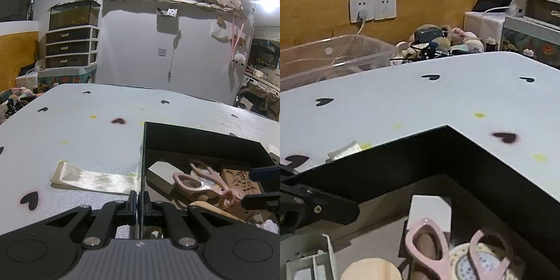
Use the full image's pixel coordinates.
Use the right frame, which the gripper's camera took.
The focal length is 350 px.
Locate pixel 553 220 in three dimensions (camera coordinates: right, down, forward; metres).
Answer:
(0.080, 0.047, 0.194)

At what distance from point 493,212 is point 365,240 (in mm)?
99

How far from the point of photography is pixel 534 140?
39.4 cm

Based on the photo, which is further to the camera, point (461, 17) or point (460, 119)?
point (461, 17)

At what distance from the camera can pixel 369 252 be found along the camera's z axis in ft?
0.808

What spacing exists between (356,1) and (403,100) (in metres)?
0.775

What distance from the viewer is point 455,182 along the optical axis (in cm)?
27.9

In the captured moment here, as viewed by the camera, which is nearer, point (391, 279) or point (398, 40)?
point (391, 279)

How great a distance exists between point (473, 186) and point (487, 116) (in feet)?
0.660

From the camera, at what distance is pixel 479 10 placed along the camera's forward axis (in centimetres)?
131.9

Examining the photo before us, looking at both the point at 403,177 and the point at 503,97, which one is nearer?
the point at 403,177

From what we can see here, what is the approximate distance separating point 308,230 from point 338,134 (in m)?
0.184

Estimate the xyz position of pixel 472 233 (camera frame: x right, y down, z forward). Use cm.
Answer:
(3.8, 6.7, 24.2)

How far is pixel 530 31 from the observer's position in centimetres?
108.3

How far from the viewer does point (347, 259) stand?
0.787 ft

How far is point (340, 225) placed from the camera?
0.838ft

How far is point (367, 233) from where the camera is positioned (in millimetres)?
263
